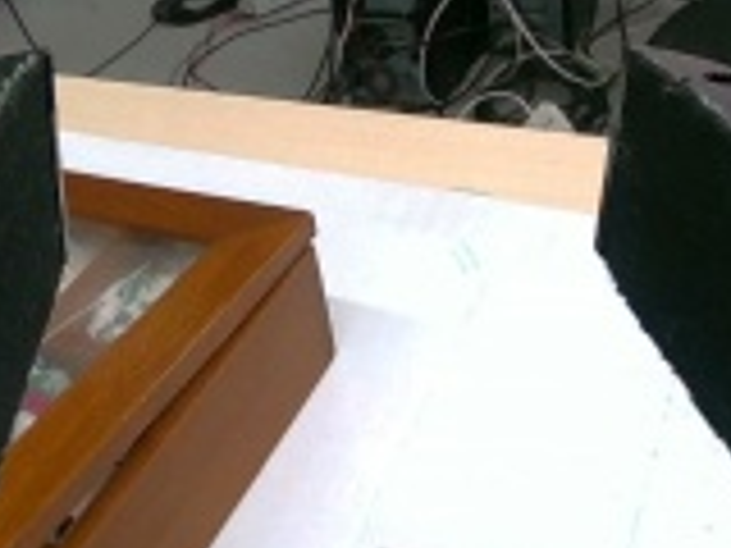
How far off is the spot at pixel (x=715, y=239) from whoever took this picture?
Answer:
9.4 cm
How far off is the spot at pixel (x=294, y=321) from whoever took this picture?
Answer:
32.5 cm
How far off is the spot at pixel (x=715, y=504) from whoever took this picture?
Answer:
29.8 cm
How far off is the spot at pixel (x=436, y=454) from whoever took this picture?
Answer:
32.1 cm
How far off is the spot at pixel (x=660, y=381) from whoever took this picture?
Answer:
33.3 cm
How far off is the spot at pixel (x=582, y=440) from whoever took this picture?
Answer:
31.9 cm
